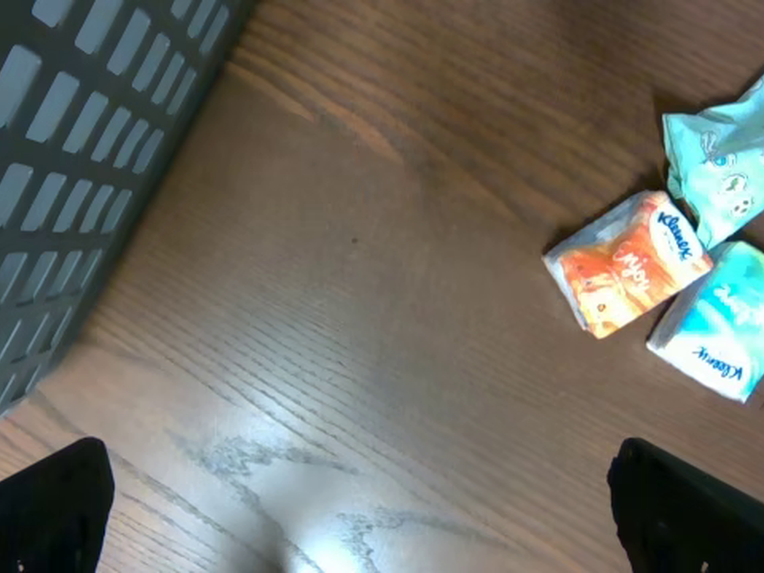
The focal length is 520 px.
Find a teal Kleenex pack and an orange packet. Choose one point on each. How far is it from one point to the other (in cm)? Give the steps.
Teal Kleenex pack: at (731, 319), depth ~ 27.2 cm
Orange packet: at (629, 261), depth ~ 27.1 cm
Difference in the image plane ~ 6.3 cm
Depth difference = 27.2 - 27.1 = 0.1 cm
Straight-line distance = sqrt(difference in the image plane**2 + depth difference**2) = sqrt(6.3**2 + 0.1**2) = 6.3 cm
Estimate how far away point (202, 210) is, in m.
0.319
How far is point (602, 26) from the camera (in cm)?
30.2
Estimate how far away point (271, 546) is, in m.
0.323
